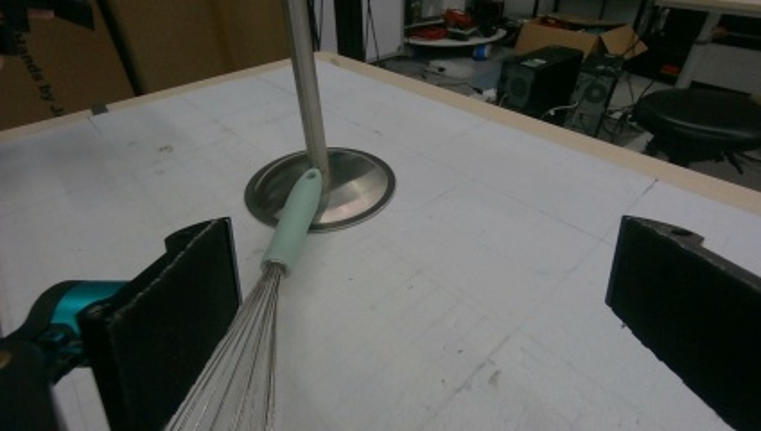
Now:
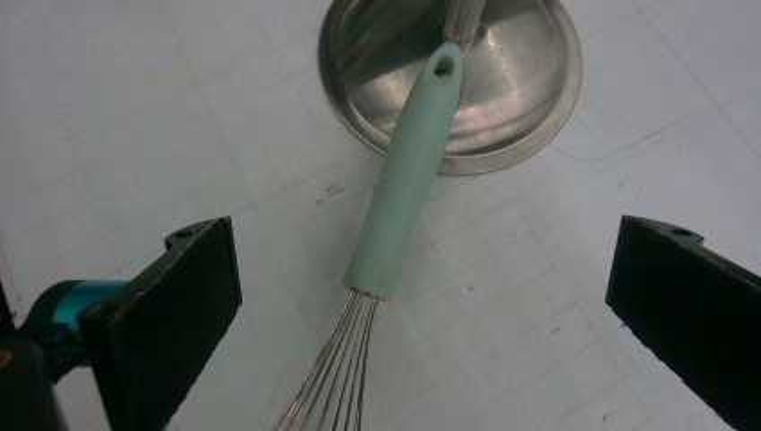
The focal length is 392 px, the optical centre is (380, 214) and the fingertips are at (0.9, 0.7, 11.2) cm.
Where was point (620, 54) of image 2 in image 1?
[416, 171]
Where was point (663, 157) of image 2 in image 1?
[451, 202]
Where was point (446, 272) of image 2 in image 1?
[333, 274]
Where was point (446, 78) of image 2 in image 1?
[312, 178]
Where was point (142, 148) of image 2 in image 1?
[128, 256]
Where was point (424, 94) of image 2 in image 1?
[301, 185]
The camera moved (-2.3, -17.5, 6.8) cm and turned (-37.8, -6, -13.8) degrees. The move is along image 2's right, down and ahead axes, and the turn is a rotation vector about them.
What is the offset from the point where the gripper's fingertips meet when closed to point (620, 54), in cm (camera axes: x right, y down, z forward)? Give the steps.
Match in image 1: (416, 171)
Lens distortion: small
Without the rotation = (416, 171) rotated by (37.8, 6, 13.8) degrees = (534, -144)
Disparity in y = -144 - 54 = -198 px
Pixels from centre = -144 - 214 = -358 px
Depth = (focal length · move down - pixels from centre · move ahead) / disparity = (392 · (-17.5) - (-358) · 6.8) / (-198) = (-6860 - (-2434.4)) / (-198) = -4425.6 / (-198) = 22.4 cm
Right of the camera ≈ 13.9 cm
Down from the camera ≈ -9.3 cm
From the fingertips = (right, down, depth) - fingertips = (13.9, -9.3, 22.4) - (0.9, 0.7, 11.2) = (13.0, -10.0, 11.2) cm
Would the fingertips close on that exact spot? no
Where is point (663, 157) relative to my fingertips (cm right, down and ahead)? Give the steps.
Match in image 1: (451, 202)
Lens distortion: small
Without the rotation = (451, 202) rotated by (37.8, 6, 13.8) degrees = (561, -79)
Disparity in y = -79 - 157 = -236 px
Pixels from centre = -79 - 214 = -293 px
Depth = (focal length · move down - pixels from centre · move ahead) / disparity = (392 · (-17.5) - (-293) · 6.8) / (-236) = (-6860 - (-1992.4)) / (-236) = -4867.6 / (-236) = 20.6 cm
Right of the camera ≈ 15.1 cm
Down from the camera ≈ -3.1 cm
From the fingertips = (right, down, depth) - fingertips = (15.1, -3.1, 20.6) - (0.9, 0.7, 11.2) = (14.2, -3.8, 9.4) cm
Would the fingertips close on that exact spot? no
